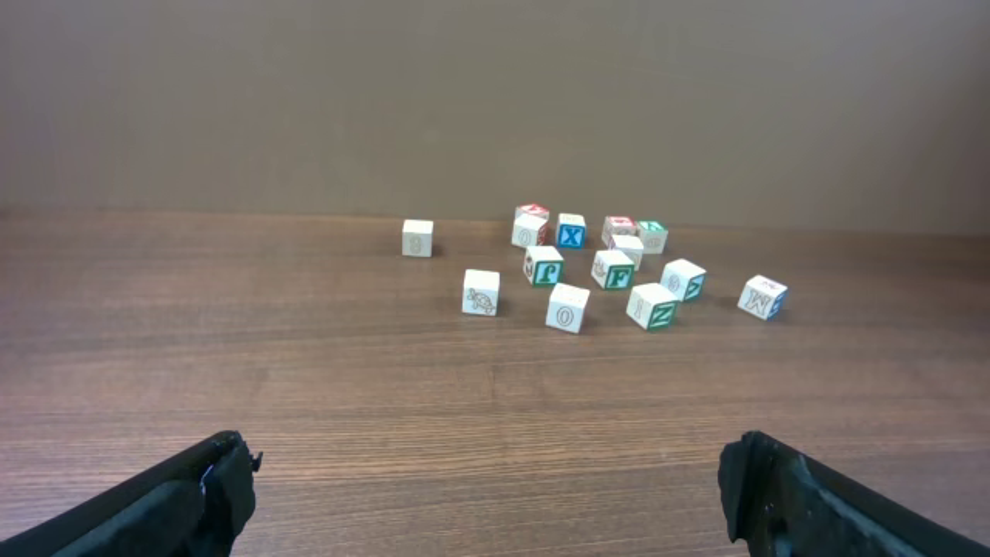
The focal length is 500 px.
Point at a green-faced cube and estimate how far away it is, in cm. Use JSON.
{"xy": [652, 308], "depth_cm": 44.7}
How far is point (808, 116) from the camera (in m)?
0.64
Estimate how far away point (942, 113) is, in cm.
66.5
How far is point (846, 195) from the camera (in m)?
0.71
